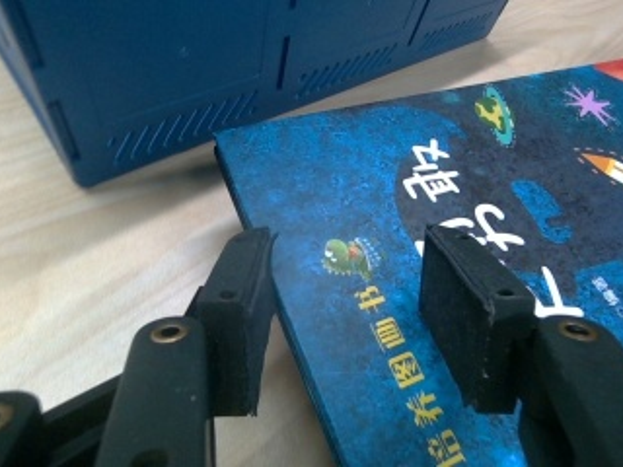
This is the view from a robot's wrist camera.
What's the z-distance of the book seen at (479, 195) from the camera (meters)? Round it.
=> 0.13 m.
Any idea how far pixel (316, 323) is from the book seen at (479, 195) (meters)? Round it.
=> 0.07 m.
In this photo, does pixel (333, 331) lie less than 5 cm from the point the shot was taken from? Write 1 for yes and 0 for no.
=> 0
